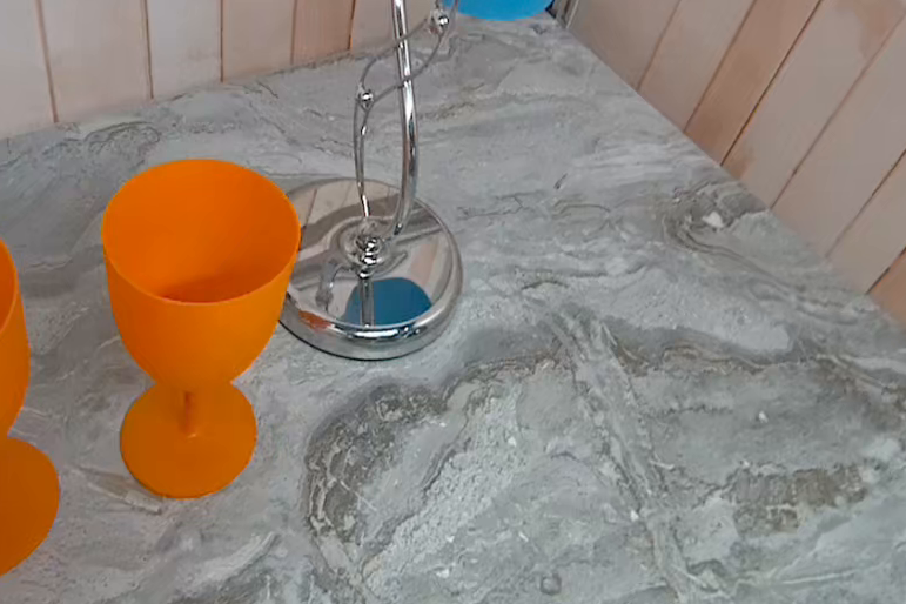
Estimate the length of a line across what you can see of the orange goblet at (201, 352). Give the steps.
Real span ≈ 18.4 cm
Opposite edges: (201, 160), (201, 495)
Apparent span = 495 − 160 = 335 px
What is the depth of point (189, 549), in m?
0.419
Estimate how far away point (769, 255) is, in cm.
70.4
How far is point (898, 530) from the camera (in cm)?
53.9
